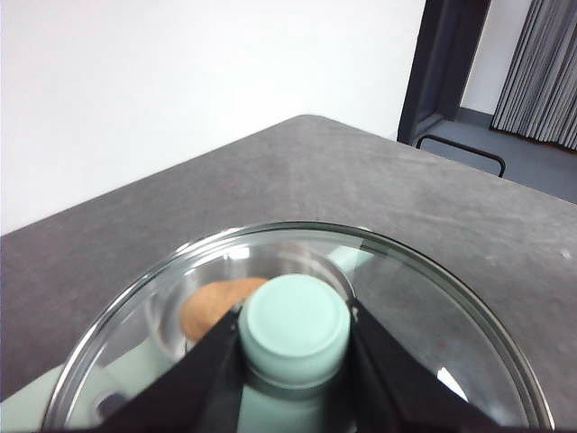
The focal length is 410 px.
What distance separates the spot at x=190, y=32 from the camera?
Maybe 65.8 centimetres.
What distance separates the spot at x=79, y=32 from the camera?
Maybe 52.7 centimetres.
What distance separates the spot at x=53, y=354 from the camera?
Maybe 40.6 centimetres.
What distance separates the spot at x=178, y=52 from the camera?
Maybe 65.6 centimetres.
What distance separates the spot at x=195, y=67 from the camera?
Maybe 69.3 centimetres.
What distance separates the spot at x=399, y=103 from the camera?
Maybe 146.1 centimetres.
